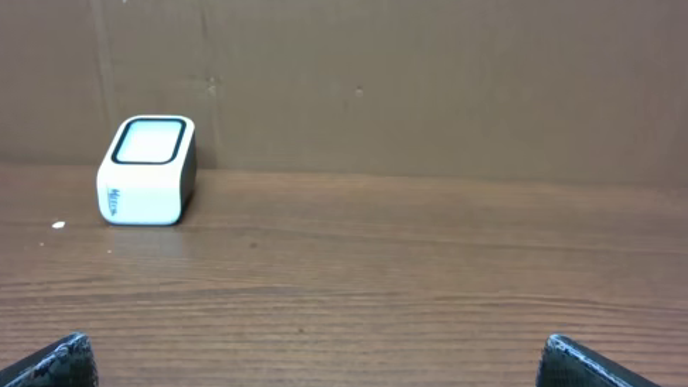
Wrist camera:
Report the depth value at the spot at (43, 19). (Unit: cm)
Close to 55.6 centimeters.
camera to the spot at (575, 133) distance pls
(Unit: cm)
Depth: 62.1 centimeters.
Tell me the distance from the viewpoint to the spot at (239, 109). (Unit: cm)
Around 60.7 centimeters.
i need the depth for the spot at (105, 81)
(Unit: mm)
Somewhere near 590 millimeters.
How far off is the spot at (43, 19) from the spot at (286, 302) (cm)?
They're about 49.0 centimeters apart.
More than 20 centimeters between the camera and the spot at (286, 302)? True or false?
True.
